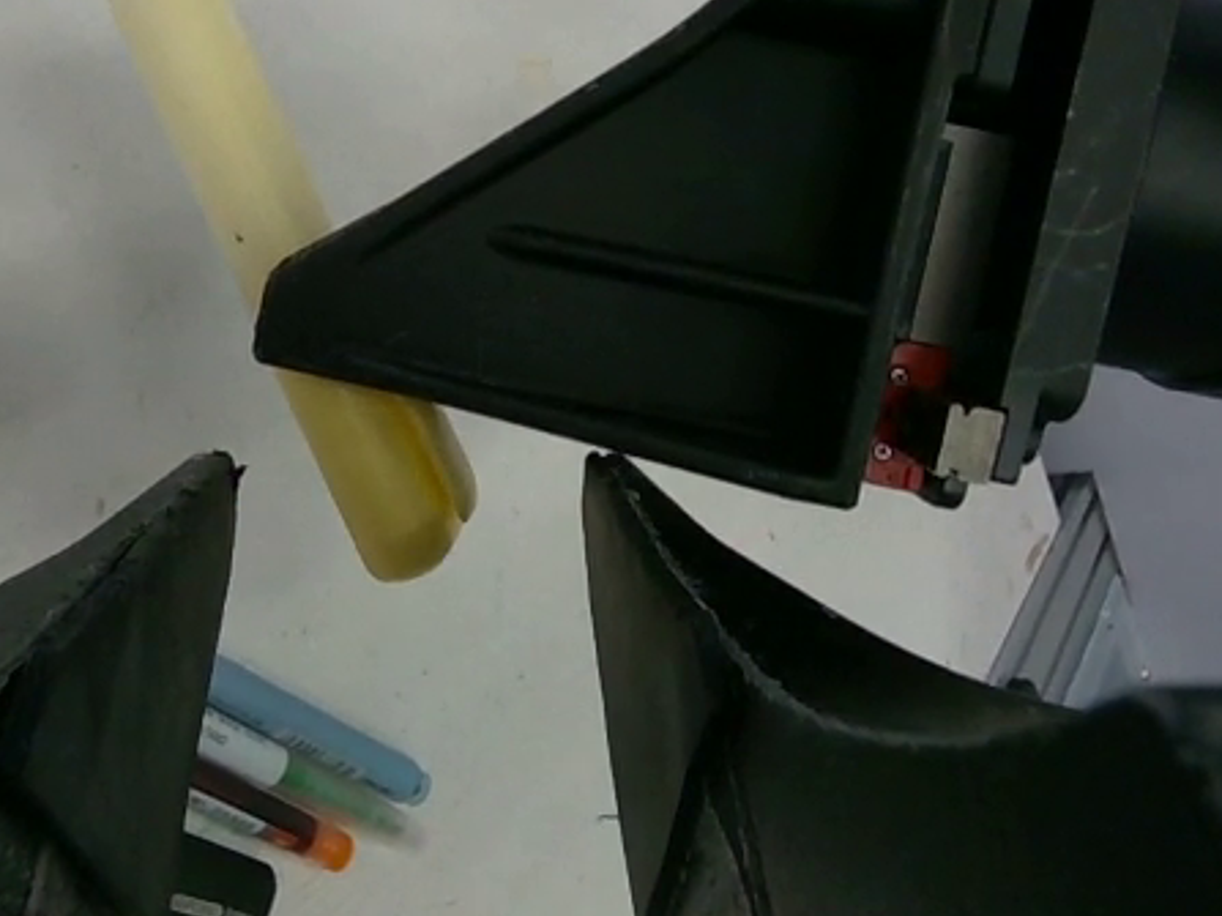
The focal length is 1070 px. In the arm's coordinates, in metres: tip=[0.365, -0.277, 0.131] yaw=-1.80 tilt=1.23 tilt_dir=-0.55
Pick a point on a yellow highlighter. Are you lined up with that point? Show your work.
Yellow highlighter: at (395, 468)
Spot straight below the gripper: (412, 477)
Gap right in the picture ≈ -0.002 m
Gap up in the picture ≈ 0.001 m
Picture right, in the arm's axes = (cos(yaw), sin(yaw)) = (cos(-1.80), sin(-1.80)) = (-0.227, -0.974)
Picture up, in the arm's axes = (-sin(yaw), cos(yaw)) = (0.974, -0.227)
Move = gap right × picture right + gap up × picture up = -0.002 × (-0.227, -0.974) + 0.001 × (0.974, -0.227) = (0.001, 0.002) m
Target = tip + move = (0.365, -0.277) + (0.001, 0.002) = (0.366, -0.275) m
Distance to move = √(0.001² + 0.002²) = 0.002 m
Lined up (within 0.02 m)? 0.002 < 0.02, so yes
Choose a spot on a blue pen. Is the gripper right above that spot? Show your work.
Blue pen: at (241, 695)
Spot straight below the gripper: (412, 477)
Gap right in the picture ≈ 0.043 m, after correcting for the viewing angle (in raw pixels, the point is left of the landing spot)
Gap up in the picture ≈ -0.039 m
Picture right, in the arm's axes = (cos(yaw), sin(yaw)) = (cos(-1.80), sin(-1.80)) = (-0.227, -0.974)
Picture up, in the arm's axes = (-sin(yaw), cos(yaw)) = (0.974, -0.227)
Move = gap right × picture right + gap up × picture up = 0.043 × (-0.227, -0.974) + (-0.039) × (0.974, -0.227) = (-0.048, -0.033) m
Target = tip + move = (0.365, -0.277) + (-0.048, -0.033) = (0.317, -0.310) m
Distance to move = √((-0.048)² + (-0.033)²) = 0.058 m
Lined up (within 0.02 m)? 0.058 ≥ 0.02, so no
